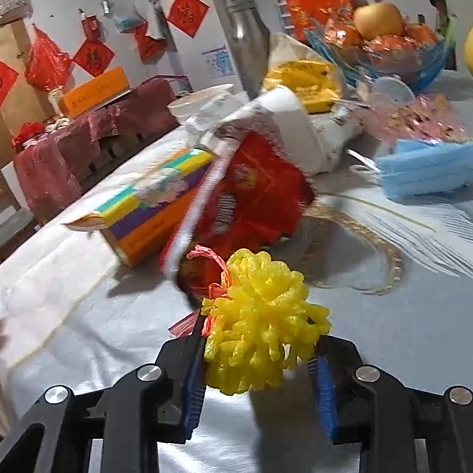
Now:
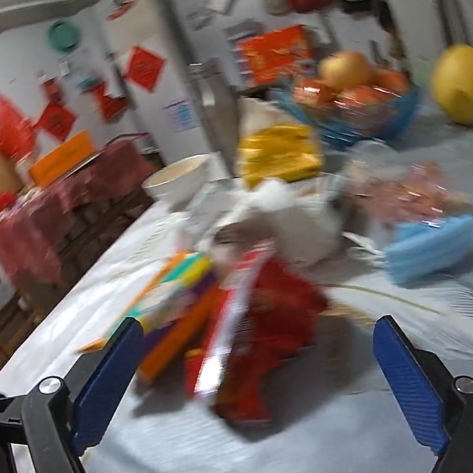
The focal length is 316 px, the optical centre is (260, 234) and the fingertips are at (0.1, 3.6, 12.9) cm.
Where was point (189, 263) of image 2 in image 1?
[189, 156]
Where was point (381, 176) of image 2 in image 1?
[391, 105]
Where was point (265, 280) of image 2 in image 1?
[251, 156]
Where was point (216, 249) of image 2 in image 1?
[215, 143]
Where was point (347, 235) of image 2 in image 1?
[351, 153]
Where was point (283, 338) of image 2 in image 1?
[262, 224]
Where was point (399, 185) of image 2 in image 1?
[407, 110]
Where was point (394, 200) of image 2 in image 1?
[399, 123]
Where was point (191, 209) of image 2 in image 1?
[199, 111]
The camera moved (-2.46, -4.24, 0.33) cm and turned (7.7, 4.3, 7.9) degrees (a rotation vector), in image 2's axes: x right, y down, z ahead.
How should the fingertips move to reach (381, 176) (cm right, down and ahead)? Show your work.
In image 1: (391, 105)
Lens distortion: too large to triangulate
Estimated depth ≈ 22.7 cm
Right of the camera ≈ 9.3 cm
Down from the camera ≈ -4.5 cm
Offset = (right, down, depth) − fingertips = (9.3, -4.5, 22.7) − (0.1, 3.6, 12.9) = (9.2, -8.1, 9.8) cm
Would closing now pinch that exact spot? no
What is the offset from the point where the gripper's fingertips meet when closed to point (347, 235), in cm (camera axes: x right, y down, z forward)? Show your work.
In image 1: (351, 153)
Lens distortion: too large to triangulate
Estimated depth ≈ 26.4 cm
Right of the camera ≈ 7.5 cm
Down from the camera ≈ 0.1 cm
Offset = (right, down, depth) − fingertips = (7.5, 0.1, 26.4) − (0.1, 3.6, 12.9) = (7.4, -3.5, 13.5) cm
Would closing now pinch that exact spot? no
